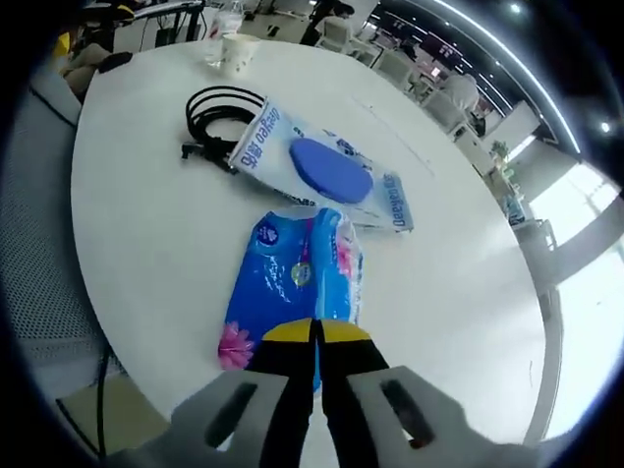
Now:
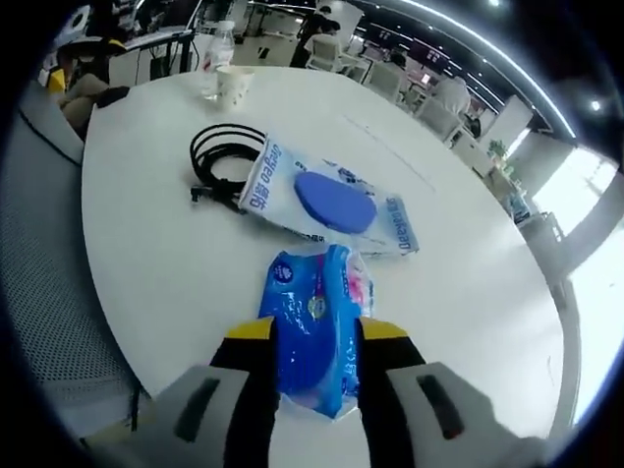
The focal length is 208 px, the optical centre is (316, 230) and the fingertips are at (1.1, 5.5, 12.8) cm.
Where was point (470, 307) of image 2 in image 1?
[459, 296]
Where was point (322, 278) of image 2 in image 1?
[309, 243]
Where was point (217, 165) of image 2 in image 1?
[213, 125]
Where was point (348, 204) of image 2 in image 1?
[344, 175]
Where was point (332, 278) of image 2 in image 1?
[320, 243]
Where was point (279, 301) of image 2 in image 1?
[260, 263]
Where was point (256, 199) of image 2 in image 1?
[248, 157]
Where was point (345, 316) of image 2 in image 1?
[331, 286]
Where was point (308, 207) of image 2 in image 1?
[301, 172]
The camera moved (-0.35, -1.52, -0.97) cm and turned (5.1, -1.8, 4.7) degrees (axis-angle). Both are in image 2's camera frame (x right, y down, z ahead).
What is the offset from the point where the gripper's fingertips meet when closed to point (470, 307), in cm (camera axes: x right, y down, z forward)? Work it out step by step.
Match in image 1: (459, 296)
Lens distortion: too large to triangulate
Depth ≈ 24.5 cm
Right of the camera ≈ 24.2 cm
Down from the camera ≈ 12.1 cm
Offset = (right, down, depth) − fingertips = (24.2, 12.1, 24.5) − (1.1, 5.5, 12.8) = (23.1, 6.6, 11.7) cm
If I closed now, would that point be between the fingertips? no
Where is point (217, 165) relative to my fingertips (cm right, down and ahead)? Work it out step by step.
Match in image 1: (213, 125)
Lens distortion: too large to triangulate
Depth ≈ 23.5 cm
Right of the camera ≈ -12.7 cm
Down from the camera ≈ -8.3 cm
Offset = (right, down, depth) − fingertips = (-12.7, -8.3, 23.5) − (1.1, 5.5, 12.8) = (-13.8, -13.8, 10.7) cm
If I closed now, would that point be between the fingertips? no
